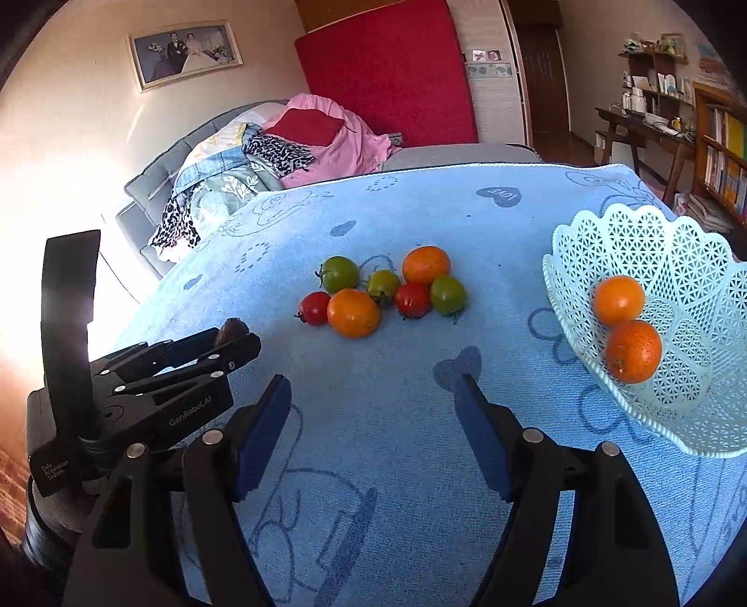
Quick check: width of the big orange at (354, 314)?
40 mm

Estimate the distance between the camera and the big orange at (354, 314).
205 mm

